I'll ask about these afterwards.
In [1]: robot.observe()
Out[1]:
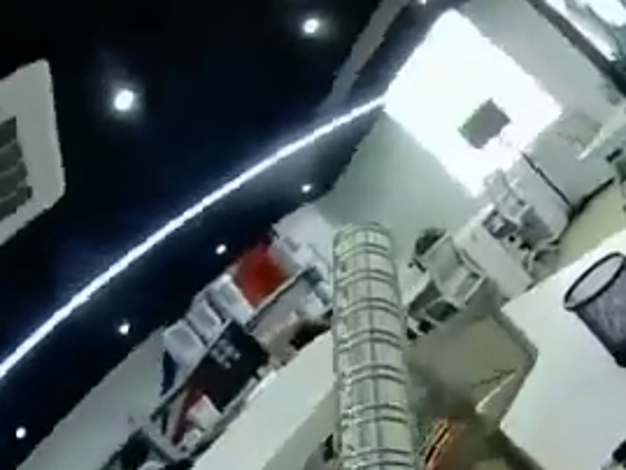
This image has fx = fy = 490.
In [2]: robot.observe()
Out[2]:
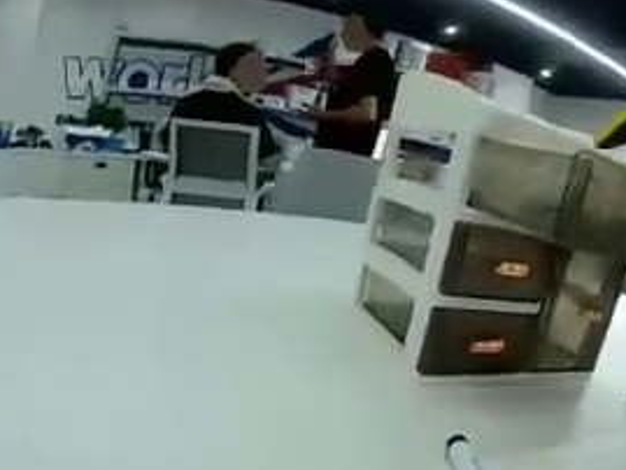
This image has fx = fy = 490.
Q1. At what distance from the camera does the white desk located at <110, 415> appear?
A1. Approx. 0.27 m.

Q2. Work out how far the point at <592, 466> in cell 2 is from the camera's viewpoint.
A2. Approx. 0.28 m.

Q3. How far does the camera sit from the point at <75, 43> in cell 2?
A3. Approx. 4.53 m.

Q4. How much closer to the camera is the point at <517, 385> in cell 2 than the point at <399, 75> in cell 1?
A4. 5.12 m.

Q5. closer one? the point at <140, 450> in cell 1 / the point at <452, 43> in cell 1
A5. The point at <140, 450> in cell 1.

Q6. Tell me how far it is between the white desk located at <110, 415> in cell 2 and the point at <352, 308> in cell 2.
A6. Approx. 0.33 m.

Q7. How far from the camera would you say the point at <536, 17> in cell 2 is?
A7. Approx. 3.87 m.

